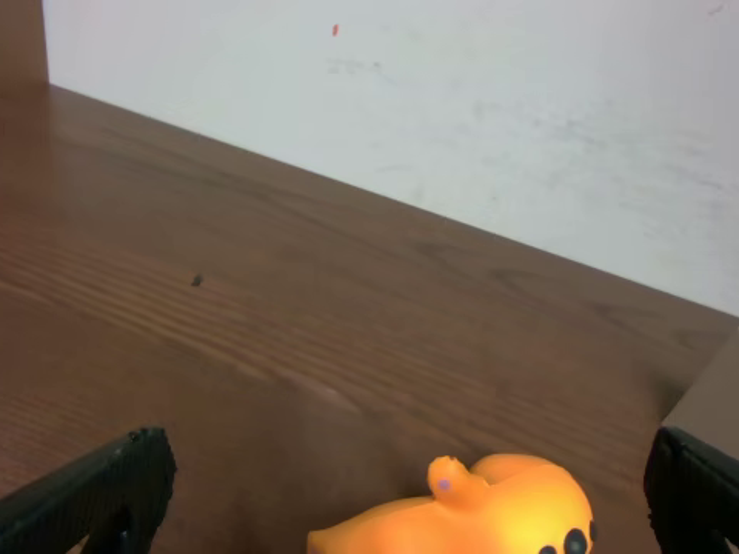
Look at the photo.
From this vantage point, how far off is pixel [505, 307]? Reply in plain English.
About 0.475 m.
Pixel [40, 83] — depth? Reply in plain English.
It's roughly 0.652 m from the lens.
Judging from the image, how far is pixel [718, 108] from pixel [217, 248]? Reply in plain English.
Around 0.508 m.
In three-dimensional space, how far apart are pixel [491, 468] and pixel [456, 93]? Reply in plain English.
~0.421 m
Let me know the depth of pixel [456, 93]. Reply in plain English.
Its depth is about 0.541 m.
